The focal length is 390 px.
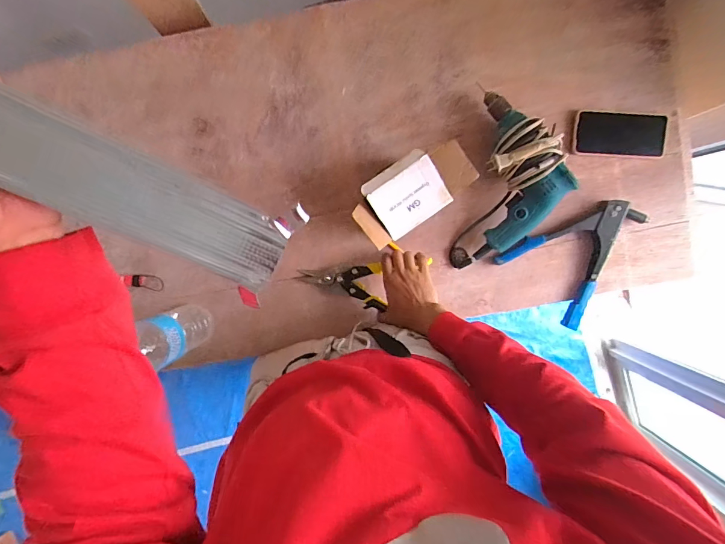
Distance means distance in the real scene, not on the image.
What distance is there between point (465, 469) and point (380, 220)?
1.267 feet

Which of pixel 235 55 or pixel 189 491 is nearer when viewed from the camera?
pixel 189 491

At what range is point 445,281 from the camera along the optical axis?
0.737m

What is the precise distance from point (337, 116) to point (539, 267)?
0.473m

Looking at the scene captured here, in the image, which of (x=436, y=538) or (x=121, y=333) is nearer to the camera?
(x=436, y=538)

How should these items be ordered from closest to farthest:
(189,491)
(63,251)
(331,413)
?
(63,251) → (189,491) → (331,413)

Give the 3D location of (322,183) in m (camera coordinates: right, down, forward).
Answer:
(-0.075, -0.166, 0.736)

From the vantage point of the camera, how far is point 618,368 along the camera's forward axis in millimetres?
1540

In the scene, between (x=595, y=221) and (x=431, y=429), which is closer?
(x=431, y=429)

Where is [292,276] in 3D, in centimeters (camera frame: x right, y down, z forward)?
(-13.1, 0.9, 73.9)

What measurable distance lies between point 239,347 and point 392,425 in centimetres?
46.2

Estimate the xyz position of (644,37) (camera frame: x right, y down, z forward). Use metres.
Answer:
(0.503, -0.419, 0.698)

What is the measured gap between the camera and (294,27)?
0.701 m

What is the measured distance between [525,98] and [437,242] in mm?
301

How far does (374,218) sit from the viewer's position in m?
0.629

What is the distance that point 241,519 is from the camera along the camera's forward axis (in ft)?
0.984

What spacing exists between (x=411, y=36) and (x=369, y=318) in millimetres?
518

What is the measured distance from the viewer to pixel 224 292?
0.742 metres

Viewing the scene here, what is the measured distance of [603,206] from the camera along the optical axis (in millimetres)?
708

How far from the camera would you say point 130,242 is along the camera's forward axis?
728mm

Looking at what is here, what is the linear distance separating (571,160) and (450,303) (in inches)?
13.33

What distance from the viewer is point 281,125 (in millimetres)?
720

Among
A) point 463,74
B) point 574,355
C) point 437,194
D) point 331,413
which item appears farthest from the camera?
point 574,355
